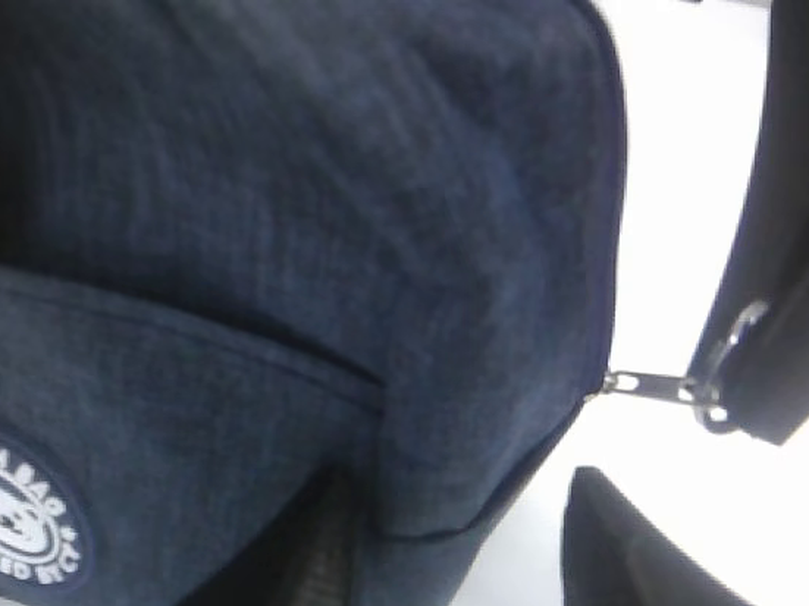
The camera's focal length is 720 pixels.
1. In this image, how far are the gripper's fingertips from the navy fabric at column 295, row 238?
Roughly 5.7 cm
